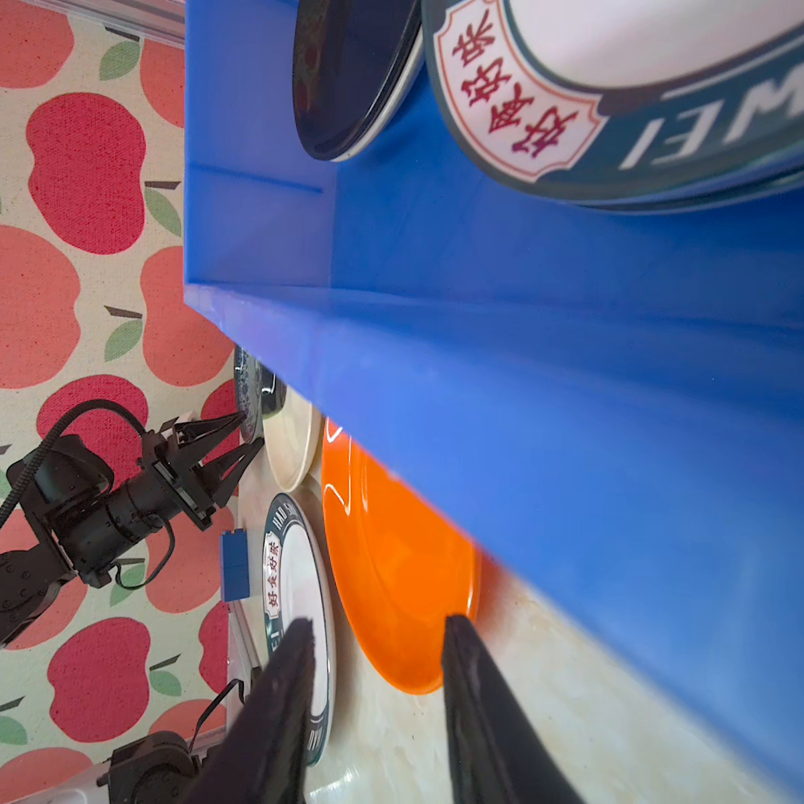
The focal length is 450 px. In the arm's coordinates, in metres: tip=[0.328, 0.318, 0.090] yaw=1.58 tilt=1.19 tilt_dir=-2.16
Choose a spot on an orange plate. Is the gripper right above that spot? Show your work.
Orange plate: pixel (407, 565)
Spot straight below the gripper: (601, 585)
Error right in the picture ≈ -0.107 m
Error up in the picture ≈ -0.022 m (as if seen from straight overhead; perspective puts the point's pixel above the landing spot)
Picture right, in the arm's axes = (cos(yaw), sin(yaw)) = (cos(1.58), sin(1.58)) = (-0.009, 1.000)
Picture up, in the arm's axes = (-sin(yaw), cos(yaw)) = (-1.000, -0.009)
Move = error right · picture right + error up · picture up = -0.107 · (-0.009, 1.000) + (-0.022) · (-1.000, -0.009) = (0.023, -0.107) m
New position = tip + move = (0.328, 0.318) + (0.023, -0.107) = (0.351, 0.211) m
Distance to move = √(0.023² + (-0.107)²) = 0.109 m
Lined up (within 0.02 m)? 0.109 ≥ 0.02, so no
